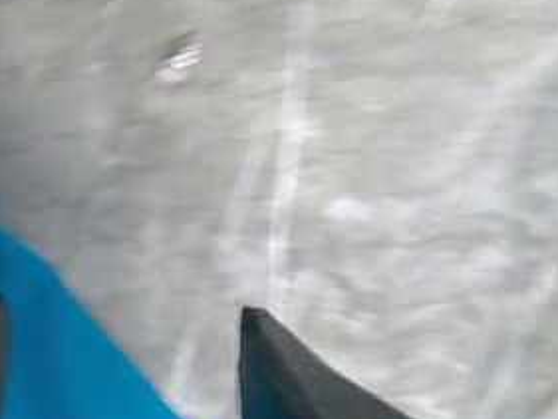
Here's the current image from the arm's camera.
**How do the point at (435, 64) and the point at (112, 149) compare, which is closer to the camera?**
the point at (112, 149)

**How do the point at (396, 72) and the point at (211, 175) compare, which is closer to the camera?**
the point at (211, 175)

**How do the point at (151, 2) and the point at (324, 237) compare, which is closer to the camera?**
the point at (151, 2)

**Tell me the distance between the point at (435, 64) and the point at (112, 149).**
13.5 centimeters

**I'm wondering how far the point at (324, 237) is from the point at (151, 2).**
10.4 centimeters

**Could you check if the point at (104, 24) is closer to the camera than 28 centimeters?**
yep

**How far off is the point at (211, 175) from the point at (396, 72)?**
8.3 centimeters

